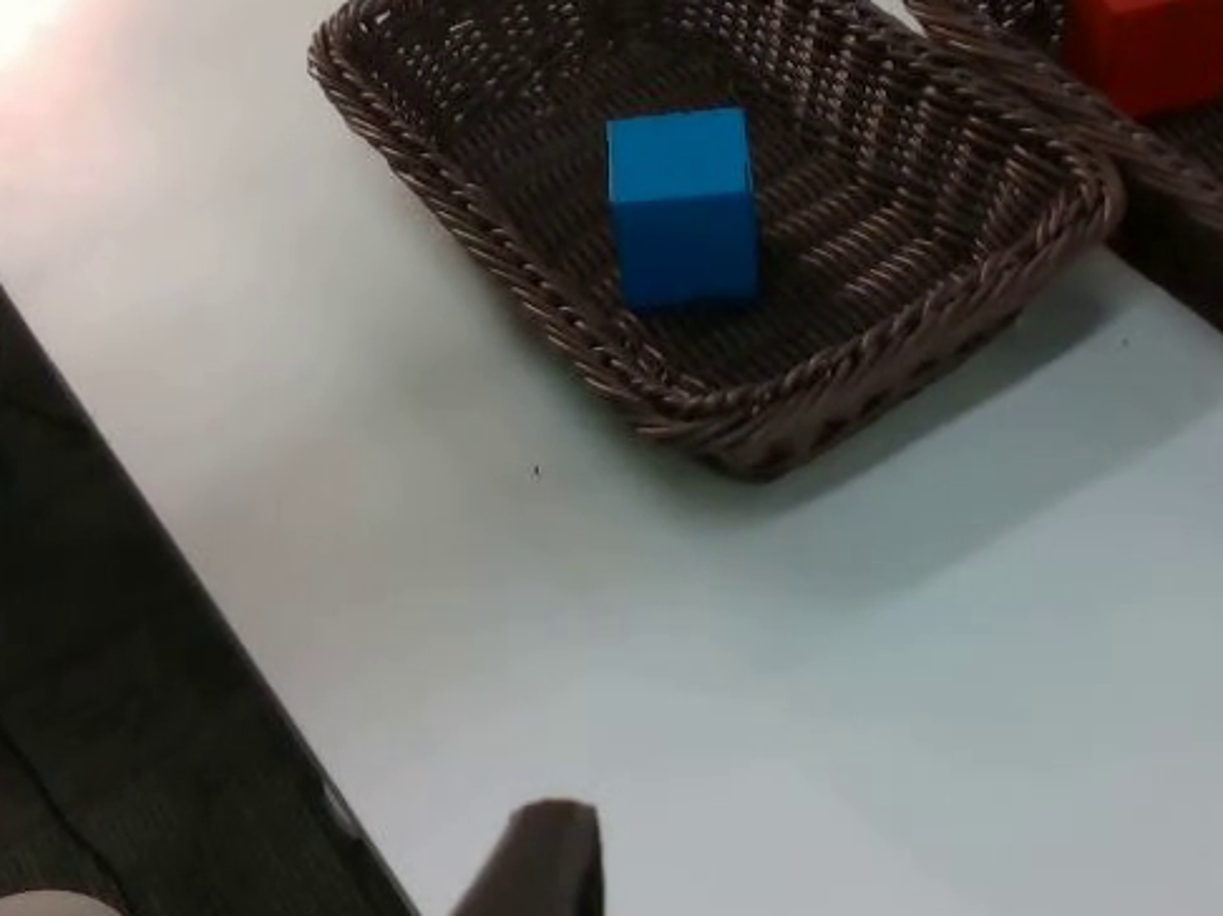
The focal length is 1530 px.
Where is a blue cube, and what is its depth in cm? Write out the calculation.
Position in the image: (683, 210)
Endpoints: (673, 111), (693, 304)
Apparent size = sqrt((693 - 673)^2 + (304 - 111)^2) = 194 px
Physical size ≈ 6.9 cm
Distance = focal length * physical size / apparent size = 1530 * 6.9 / 194 = 54.4 cm
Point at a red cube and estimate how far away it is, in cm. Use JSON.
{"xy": [1153, 16], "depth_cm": 57.1}
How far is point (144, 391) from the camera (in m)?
0.57
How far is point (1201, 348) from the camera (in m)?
0.54
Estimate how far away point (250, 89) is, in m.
0.69
